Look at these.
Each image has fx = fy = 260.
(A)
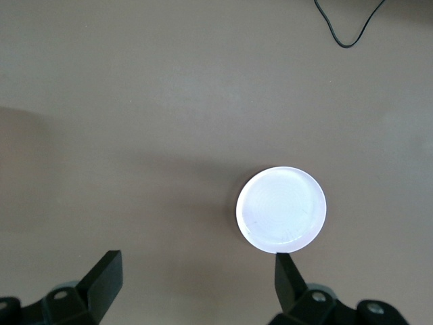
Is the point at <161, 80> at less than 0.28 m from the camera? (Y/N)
N
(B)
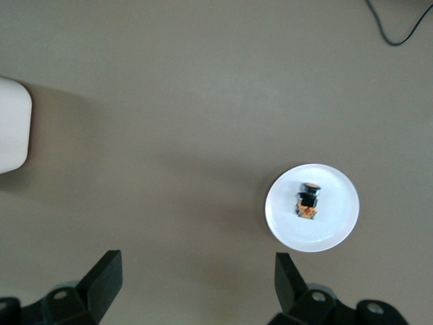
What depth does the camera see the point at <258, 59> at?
0.517 m
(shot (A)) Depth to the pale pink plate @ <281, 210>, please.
0.550 m
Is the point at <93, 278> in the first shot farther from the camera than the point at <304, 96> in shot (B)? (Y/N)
N
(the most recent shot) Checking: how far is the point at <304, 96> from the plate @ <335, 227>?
0.279 m
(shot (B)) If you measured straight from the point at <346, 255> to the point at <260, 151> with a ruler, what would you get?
0.289 m
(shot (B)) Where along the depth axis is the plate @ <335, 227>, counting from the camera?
0.548 m
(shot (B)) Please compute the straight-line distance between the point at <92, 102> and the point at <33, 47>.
0.171 m
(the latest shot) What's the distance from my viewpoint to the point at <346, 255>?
0.559 m
